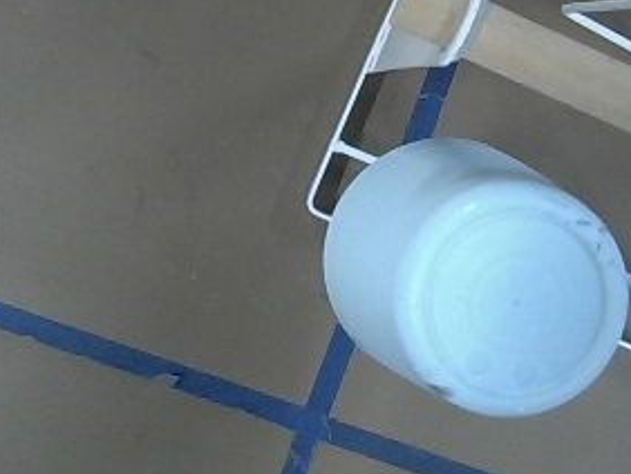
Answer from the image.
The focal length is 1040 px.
How far back from the lens is the spot at pixel (623,14)? (in centimetres) Roughly is fine. Say it as you would aloud.
Forty centimetres
How far back from the lens is the spot at pixel (204,57)? (in centimetres) Roughly is fine. Say it as you would aloud.
Thirty-nine centimetres
How far back from the lens is the spot at pixel (285,103)? (in centimetres) Roughly is fine. Say it as you would aloud.
Forty centimetres
How far back from the lens is the spot at pixel (421,273)? (in centimetres) Roughly is fine. Say it as you would aloud.
Twenty-five centimetres
How far back from the lens is the spot at pixel (397,121)? (in centimetres) Roughly is fine. Say it as you would aloud.
Forty centimetres
